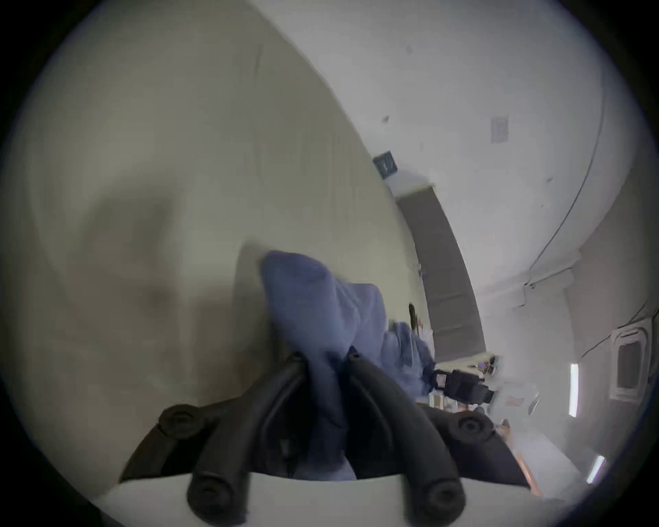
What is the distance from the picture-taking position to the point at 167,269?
72 millimetres

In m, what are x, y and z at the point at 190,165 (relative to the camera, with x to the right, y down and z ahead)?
(-0.085, -0.060, 0.088)

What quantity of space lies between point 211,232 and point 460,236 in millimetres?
2369

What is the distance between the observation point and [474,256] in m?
2.294

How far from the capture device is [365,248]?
13.28 inches

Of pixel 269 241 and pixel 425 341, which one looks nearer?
pixel 269 241

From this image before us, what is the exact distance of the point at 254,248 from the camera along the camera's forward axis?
0.126 m

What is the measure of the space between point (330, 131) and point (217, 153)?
0.360 m

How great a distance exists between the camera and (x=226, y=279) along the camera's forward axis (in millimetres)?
102

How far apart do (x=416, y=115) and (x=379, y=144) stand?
0.300 m

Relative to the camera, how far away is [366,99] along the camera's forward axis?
0.765 m

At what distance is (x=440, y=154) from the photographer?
3.423ft

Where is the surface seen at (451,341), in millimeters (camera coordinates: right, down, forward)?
(612, 387, 805)

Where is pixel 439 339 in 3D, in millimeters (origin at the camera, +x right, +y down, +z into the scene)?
(557, 380, 839)

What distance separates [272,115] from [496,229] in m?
2.573

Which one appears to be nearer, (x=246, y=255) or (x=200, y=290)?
(x=200, y=290)

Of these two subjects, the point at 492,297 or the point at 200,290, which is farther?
the point at 492,297

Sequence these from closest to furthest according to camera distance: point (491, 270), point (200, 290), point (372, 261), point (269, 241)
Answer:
point (200, 290) → point (269, 241) → point (372, 261) → point (491, 270)

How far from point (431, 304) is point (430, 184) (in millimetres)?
897

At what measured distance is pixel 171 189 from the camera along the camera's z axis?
0.254 feet

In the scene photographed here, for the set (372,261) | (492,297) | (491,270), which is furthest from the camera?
(492,297)

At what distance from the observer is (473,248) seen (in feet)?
6.892

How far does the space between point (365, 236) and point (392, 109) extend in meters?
0.951
